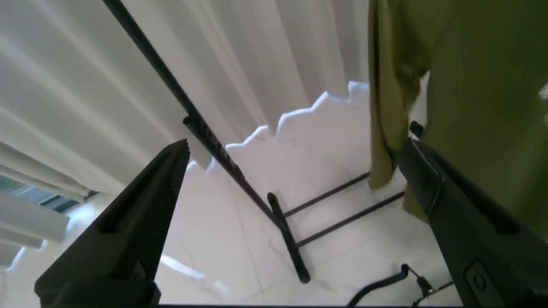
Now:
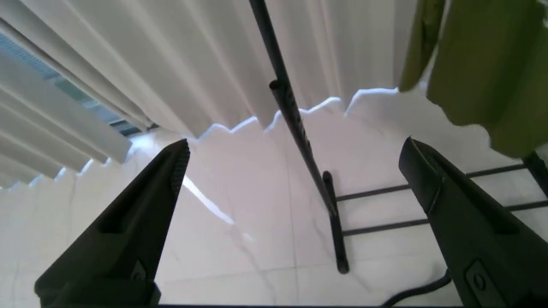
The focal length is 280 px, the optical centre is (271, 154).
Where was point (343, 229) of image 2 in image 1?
[297, 241]
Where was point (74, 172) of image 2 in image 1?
[3, 267]
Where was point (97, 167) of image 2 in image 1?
[31, 254]
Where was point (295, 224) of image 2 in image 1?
[253, 250]
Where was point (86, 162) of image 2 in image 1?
[16, 252]
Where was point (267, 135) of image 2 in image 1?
[209, 175]
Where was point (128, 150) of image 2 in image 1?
[66, 225]
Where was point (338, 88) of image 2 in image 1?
[262, 116]
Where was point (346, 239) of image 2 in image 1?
[301, 250]
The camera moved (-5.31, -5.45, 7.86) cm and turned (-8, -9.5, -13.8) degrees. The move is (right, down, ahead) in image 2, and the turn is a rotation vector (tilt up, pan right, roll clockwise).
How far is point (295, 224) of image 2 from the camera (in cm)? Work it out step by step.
Same point in image 1: (253, 250)
Lens distortion: small
Corrected for the turn = (253, 250) rotated by (8, 9.5, 13.8) degrees = (282, 207)
Disparity in y = 207 - 224 = -17 px
Pixels from centre = 207 - 154 = 53 px
Depth = (focal length × move down - pixels from centre × move ahead) / disparity = (280 × (-5.45) - 53 × 7.86) / (-17) = (-1526 - 416.58) / (-17) = -1942.58 / (-17) = 114.3 cm
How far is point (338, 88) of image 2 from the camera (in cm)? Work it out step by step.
Same point in image 1: (262, 116)
Lens distortion: small
Corrected for the turn = (262, 116) rotated by (8, 9.5, 13.8) degrees = (323, 79)
Disparity in x = 323 - 338 = -15 px
Pixels from centre = 323 - 271 = 52 px
Depth = (focal length × move right - pixels from centre × move ahead) / disparity = (280 × (-5.31) - 52 × 7.86) / (-15) = (-1486.8 - 408.72) / (-15) = -1895.52 / (-15) = 126.4 cm
